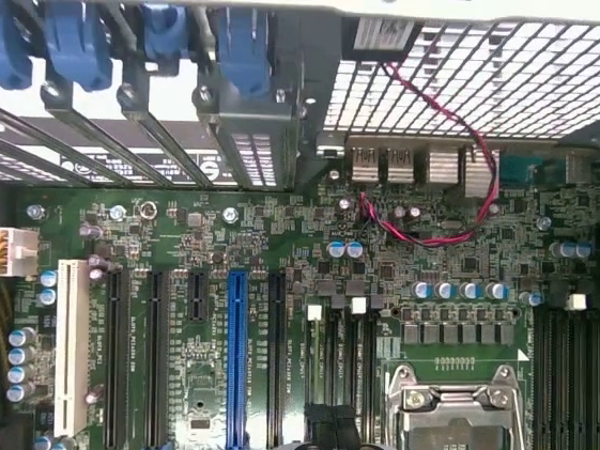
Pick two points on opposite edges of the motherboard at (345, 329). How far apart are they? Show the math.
Actual span ≈ 27.9 cm
Edge pixels: (29, 347), (561, 317)
Span in the image = √((561 − 29)² + (347 − 317)²) = 533 px
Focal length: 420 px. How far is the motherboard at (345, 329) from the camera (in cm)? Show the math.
Distance = focal length × actual span / span in the image = 420 × 27.9 / 533 = 22.0 cm
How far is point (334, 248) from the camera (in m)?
0.216
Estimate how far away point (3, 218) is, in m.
0.212
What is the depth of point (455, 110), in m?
0.161
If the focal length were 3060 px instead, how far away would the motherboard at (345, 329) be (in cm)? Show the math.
Distance = focal length × actual span / span in the image = 3060 × 27.9 / 533 = 160.2 cm
